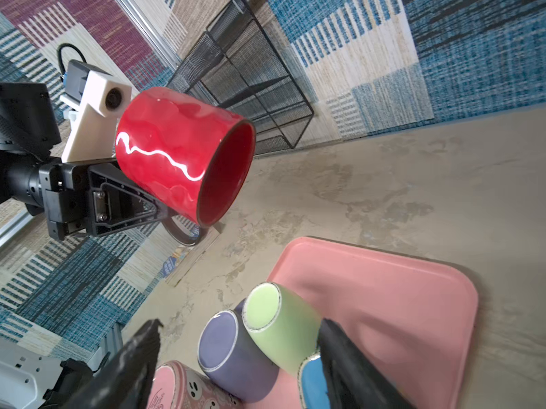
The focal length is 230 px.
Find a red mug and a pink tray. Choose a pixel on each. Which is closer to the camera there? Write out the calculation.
Red mug: at (185, 144), depth ≈ 15.3 cm
Pink tray: at (401, 303), depth ≈ 27.4 cm
Compare the depths: 15.3 < 27.4
Closer: red mug
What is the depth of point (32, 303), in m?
0.645
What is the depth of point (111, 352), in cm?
64.0
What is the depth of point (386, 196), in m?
0.392
